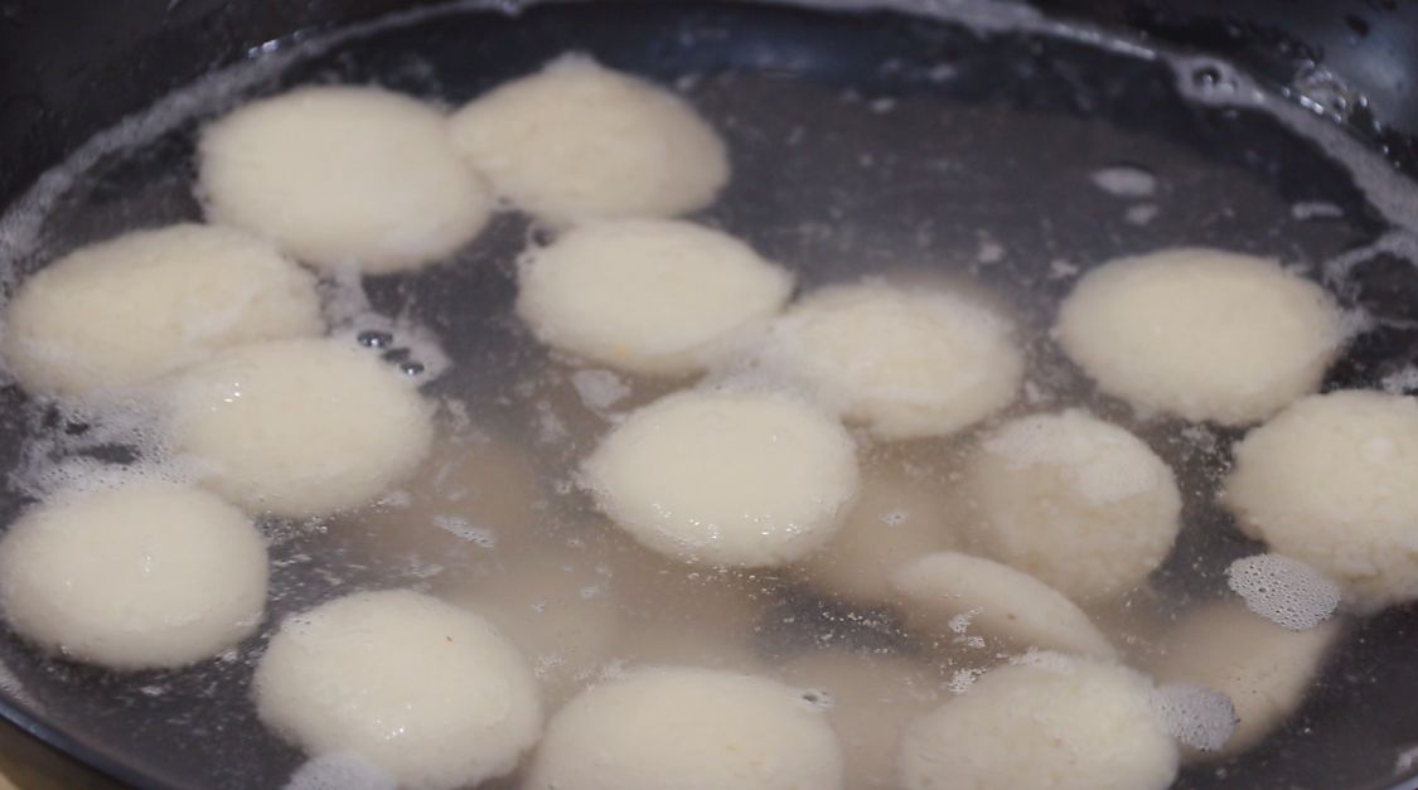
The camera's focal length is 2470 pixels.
What is the real-world size of the white dough ball seen at 343,178 at its longest? Answer in a sentence. At its longest, the white dough ball seen at 343,178 measures roughly 4.5 centimetres.
Which is closer to where the photo was taken from, the white dough ball seen at 343,178 or the bubble cluster seen at 1195,715? Answer in a sentence. Measured from the camera, the closer of the white dough ball seen at 343,178 and the bubble cluster seen at 1195,715 is the bubble cluster.
How long is the bubble cluster seen at 1195,715 in actual size? Answer in a sentence. In real life, the bubble cluster seen at 1195,715 is about 1.1 centimetres long.
How long does the foam bubble seen at 1283,590 measure from end to end? Answer in a sentence. The longest measurement of the foam bubble seen at 1283,590 is around 1.5 centimetres.
